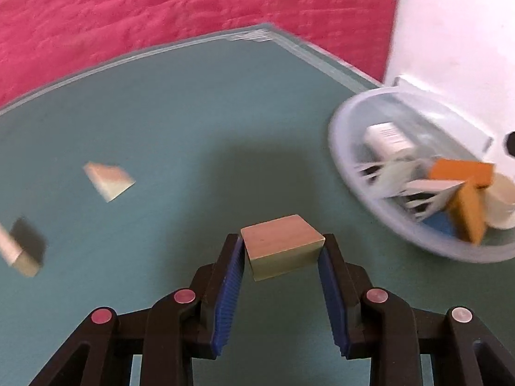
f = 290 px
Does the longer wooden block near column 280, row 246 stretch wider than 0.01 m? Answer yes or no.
Yes
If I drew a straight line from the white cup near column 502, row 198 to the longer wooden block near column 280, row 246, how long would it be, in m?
0.224
